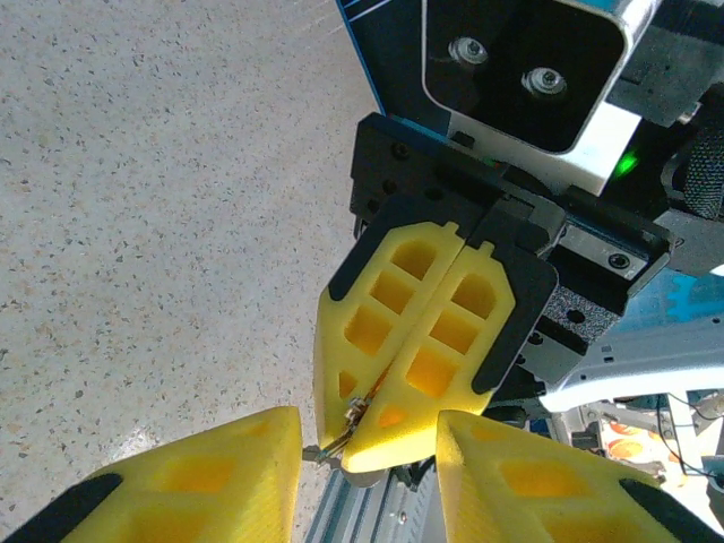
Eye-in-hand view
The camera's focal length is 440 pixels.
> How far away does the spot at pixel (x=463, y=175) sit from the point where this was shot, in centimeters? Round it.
13 centimeters
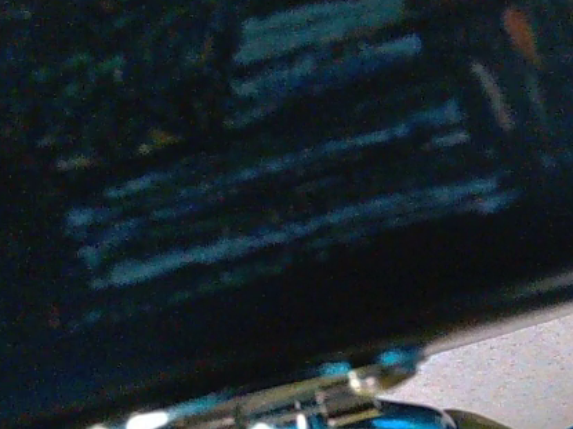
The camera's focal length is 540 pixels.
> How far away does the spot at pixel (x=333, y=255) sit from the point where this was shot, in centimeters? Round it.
6 centimeters
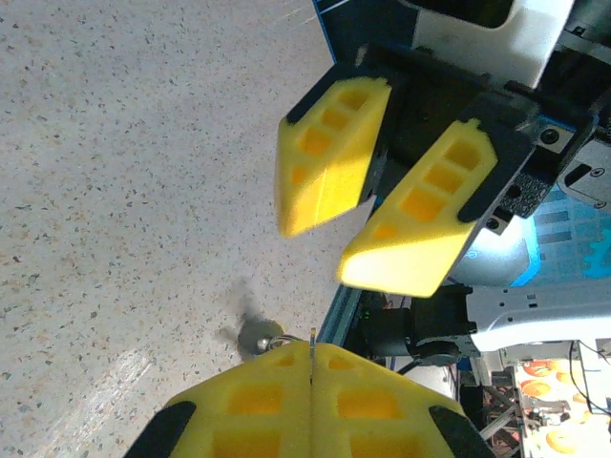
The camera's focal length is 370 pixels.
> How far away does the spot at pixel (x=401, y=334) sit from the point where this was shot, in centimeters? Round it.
46 centimeters
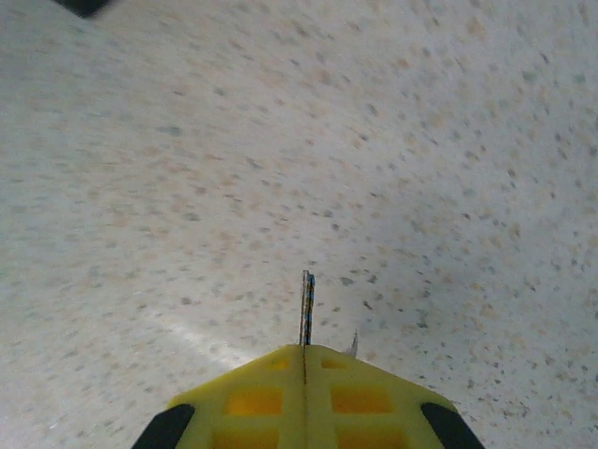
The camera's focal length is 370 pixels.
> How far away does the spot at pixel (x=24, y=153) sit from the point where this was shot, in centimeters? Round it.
18 centimeters
